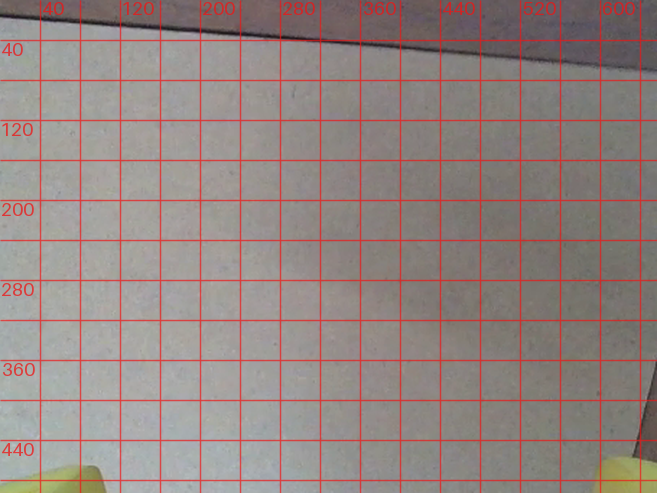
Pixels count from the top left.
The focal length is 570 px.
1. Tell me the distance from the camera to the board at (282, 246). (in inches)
6.4 inches or so.
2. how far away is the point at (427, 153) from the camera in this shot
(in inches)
Roughly 5.8 inches from the viewpoint.
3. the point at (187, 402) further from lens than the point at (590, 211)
Yes
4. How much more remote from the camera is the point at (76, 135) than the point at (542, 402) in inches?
That's about 1.5 inches.
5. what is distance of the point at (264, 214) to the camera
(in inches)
6.4 inches, roughly.
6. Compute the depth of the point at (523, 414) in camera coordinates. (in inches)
5.7 inches, roughly.
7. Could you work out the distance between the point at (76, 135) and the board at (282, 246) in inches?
My estimate is 3.0 inches.
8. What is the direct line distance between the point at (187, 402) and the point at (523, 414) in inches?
Around 3.9 inches, point to point.
